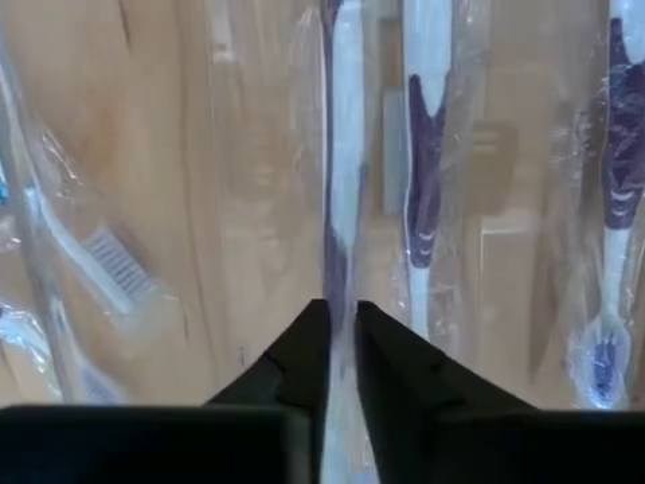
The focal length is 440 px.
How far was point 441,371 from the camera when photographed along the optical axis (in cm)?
6.9

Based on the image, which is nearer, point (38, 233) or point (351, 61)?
point (351, 61)

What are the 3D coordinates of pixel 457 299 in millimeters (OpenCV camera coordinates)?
(48, 20, 157)

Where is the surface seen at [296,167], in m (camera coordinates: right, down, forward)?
(-0.009, -0.025, 0.147)

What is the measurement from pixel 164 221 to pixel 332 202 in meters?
0.063

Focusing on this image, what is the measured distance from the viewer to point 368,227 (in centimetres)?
14.8

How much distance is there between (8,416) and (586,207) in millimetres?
156

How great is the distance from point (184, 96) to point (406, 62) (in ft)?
0.236

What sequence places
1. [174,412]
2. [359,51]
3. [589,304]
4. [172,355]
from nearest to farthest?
[174,412]
[359,51]
[589,304]
[172,355]

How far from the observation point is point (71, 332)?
0.180 meters

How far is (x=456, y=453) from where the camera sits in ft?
0.172

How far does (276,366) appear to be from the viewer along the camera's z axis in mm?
70

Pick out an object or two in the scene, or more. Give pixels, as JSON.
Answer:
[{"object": "clear-wrapped toothbrush", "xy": [337, 190]}]

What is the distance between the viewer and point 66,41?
5.44 inches

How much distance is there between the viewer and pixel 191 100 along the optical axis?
0.143m

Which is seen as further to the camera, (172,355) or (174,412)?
(172,355)

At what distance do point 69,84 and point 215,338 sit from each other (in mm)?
108

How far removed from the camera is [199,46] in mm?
137
